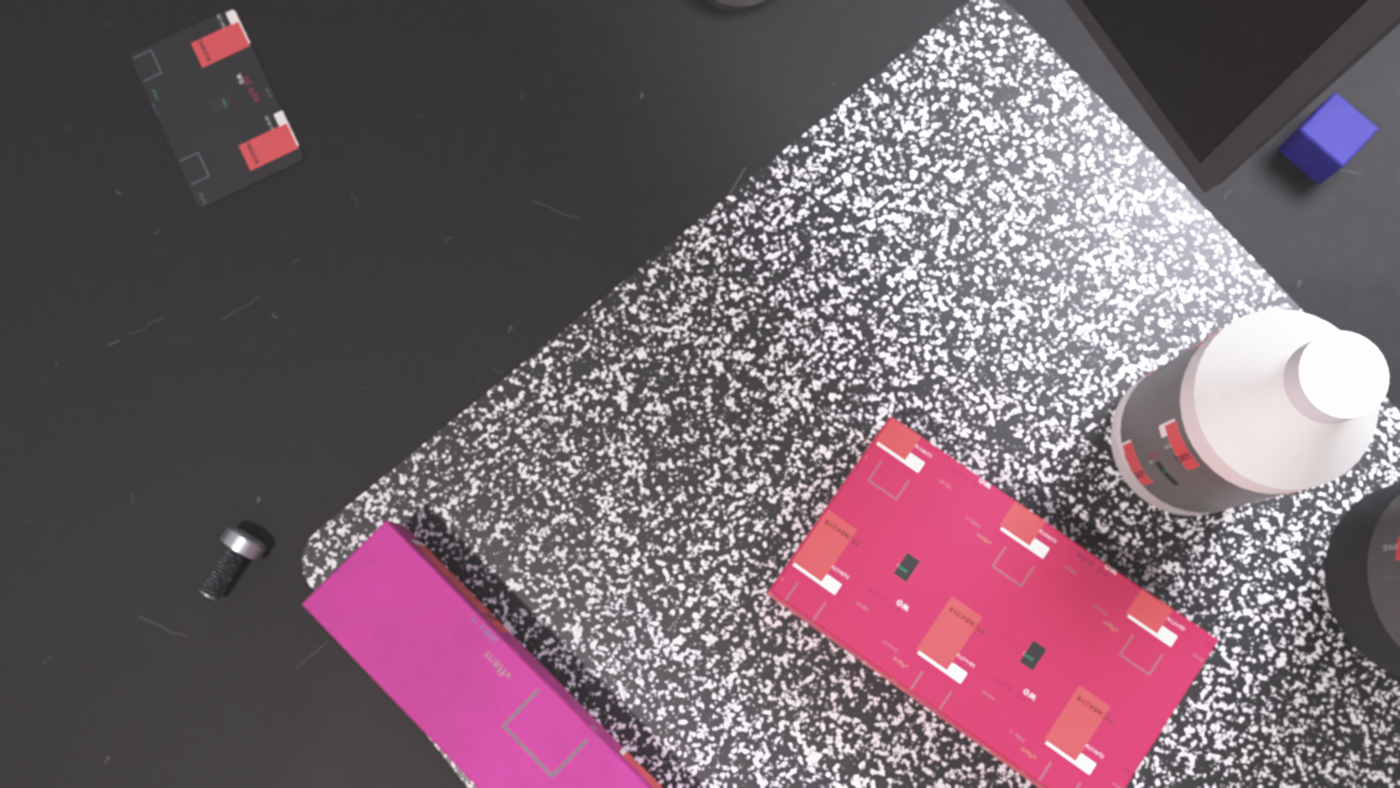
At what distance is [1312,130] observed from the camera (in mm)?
604

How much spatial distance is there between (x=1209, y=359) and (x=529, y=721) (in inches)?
11.86

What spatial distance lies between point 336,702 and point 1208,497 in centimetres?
37.9

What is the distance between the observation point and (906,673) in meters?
0.552

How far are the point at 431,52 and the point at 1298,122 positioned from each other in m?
0.411

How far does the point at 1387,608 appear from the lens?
0.541 meters

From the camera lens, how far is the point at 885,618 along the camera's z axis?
556 mm

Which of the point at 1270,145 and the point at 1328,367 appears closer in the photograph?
the point at 1328,367

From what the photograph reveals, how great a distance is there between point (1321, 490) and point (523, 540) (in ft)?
1.170

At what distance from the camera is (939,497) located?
0.564 meters

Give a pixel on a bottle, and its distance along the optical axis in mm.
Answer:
(1250, 414), 481 mm

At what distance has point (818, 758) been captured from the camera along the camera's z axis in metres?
0.581

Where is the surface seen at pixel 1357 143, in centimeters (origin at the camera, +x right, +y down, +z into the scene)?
(29.5, -11.2, 60.2)

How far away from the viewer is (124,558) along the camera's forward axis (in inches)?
23.61

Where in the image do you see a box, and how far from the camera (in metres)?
(991, 617), 0.555 metres

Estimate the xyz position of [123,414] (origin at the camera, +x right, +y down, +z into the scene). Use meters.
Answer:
(-0.262, 0.009, 0.611)

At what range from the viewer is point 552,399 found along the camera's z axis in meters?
0.610

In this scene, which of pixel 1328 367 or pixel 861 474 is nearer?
pixel 1328 367

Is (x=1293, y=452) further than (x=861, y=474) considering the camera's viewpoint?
No
